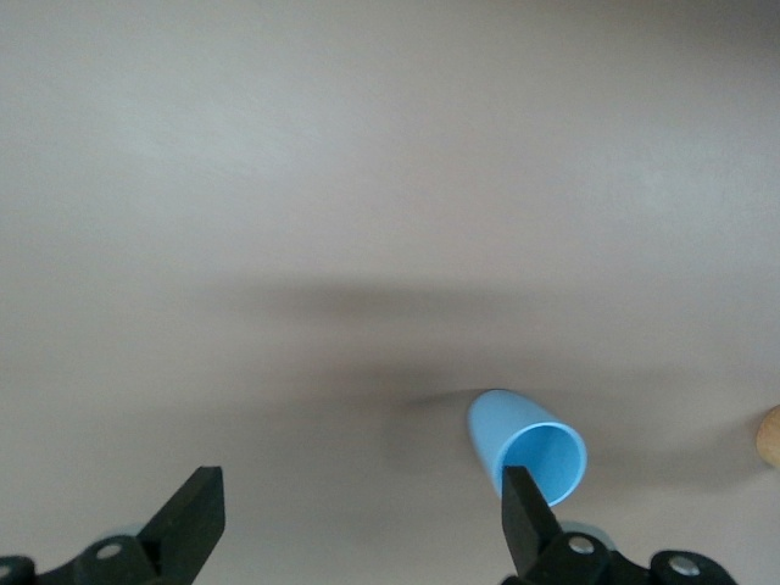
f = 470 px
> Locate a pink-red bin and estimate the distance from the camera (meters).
Pink-red bin not visible.
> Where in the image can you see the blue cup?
527,452
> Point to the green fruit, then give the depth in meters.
No green fruit in this image.
